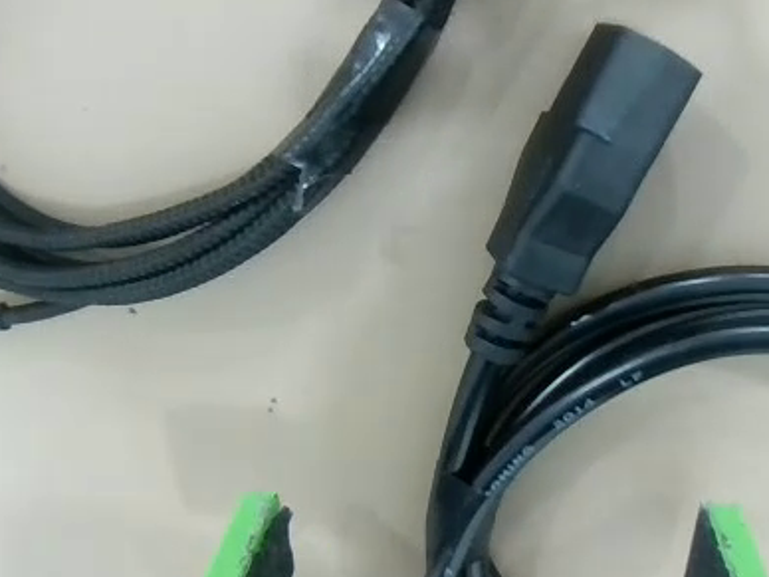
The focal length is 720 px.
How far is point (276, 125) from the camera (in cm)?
13.2
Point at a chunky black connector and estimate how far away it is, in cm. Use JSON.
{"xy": [589, 151], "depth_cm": 11.1}
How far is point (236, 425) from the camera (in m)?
0.154
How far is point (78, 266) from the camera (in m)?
0.129
